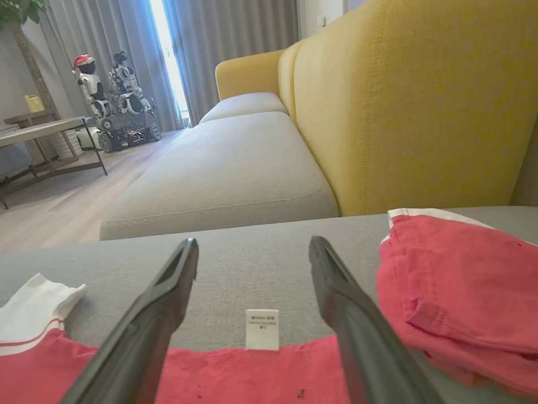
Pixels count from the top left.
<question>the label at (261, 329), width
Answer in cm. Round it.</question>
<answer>3 cm or so.</answer>
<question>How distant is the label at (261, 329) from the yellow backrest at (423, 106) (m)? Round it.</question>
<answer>About 0.43 m, straight-line.</answer>
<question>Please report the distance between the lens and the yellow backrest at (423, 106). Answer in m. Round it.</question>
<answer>0.43 m or so.</answer>
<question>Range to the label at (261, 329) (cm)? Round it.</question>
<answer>23 cm.</answer>
